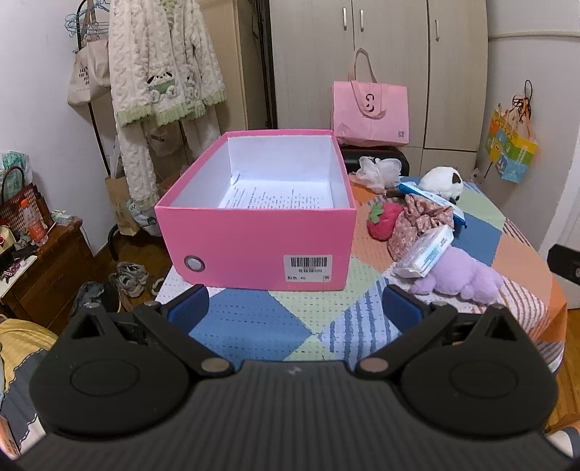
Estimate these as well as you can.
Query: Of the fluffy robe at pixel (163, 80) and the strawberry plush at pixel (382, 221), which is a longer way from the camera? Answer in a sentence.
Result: I'd go with the fluffy robe.
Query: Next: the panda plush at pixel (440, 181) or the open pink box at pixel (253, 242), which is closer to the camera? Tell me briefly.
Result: Should be the open pink box.
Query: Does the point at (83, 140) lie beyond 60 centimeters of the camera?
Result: yes
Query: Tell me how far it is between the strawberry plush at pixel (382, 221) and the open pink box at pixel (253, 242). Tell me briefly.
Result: Looks like 19.4 centimeters.
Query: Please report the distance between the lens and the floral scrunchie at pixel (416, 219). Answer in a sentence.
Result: It's 33.7 centimeters away.
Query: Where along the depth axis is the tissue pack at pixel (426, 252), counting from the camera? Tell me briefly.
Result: Roughly 28.6 centimeters from the viewpoint.
